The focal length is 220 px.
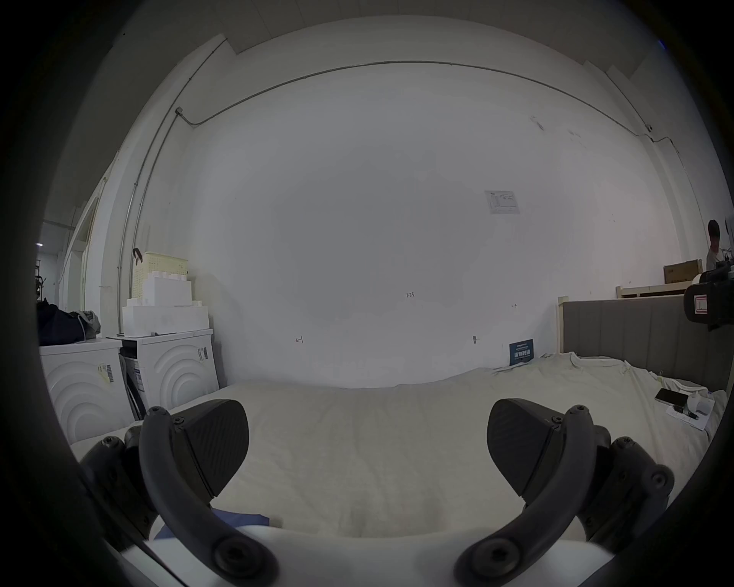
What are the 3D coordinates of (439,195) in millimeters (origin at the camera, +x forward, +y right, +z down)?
(1150, 423, -581)

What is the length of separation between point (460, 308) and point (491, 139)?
1.251m

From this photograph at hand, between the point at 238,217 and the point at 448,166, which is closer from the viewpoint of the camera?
the point at 448,166

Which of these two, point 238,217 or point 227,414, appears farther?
point 238,217

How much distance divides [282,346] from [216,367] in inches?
24.45

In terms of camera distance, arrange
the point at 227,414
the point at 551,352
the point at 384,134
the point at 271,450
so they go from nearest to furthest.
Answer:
the point at 227,414
the point at 271,450
the point at 551,352
the point at 384,134

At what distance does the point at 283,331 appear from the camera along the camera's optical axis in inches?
47.49

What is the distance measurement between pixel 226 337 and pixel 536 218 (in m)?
2.204

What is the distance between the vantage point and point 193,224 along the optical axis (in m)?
1.352

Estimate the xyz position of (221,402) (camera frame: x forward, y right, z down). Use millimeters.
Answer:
(62, -54, 40)

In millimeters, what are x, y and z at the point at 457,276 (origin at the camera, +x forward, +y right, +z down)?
(1117, 492, -95)

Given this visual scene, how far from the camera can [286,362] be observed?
3.915 feet

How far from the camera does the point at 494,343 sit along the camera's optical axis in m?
1.070

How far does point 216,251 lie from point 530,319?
2126mm

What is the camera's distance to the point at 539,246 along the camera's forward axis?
106.1 cm

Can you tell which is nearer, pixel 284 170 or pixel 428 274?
pixel 428 274

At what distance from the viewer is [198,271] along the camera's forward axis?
1313mm

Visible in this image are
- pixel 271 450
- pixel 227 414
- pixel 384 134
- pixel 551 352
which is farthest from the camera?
pixel 384 134

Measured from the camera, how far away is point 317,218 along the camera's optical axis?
1219mm

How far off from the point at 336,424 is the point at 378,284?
72.5cm

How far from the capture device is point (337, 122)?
1253 millimetres

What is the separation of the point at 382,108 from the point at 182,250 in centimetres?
195.0

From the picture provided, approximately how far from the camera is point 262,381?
1155 mm
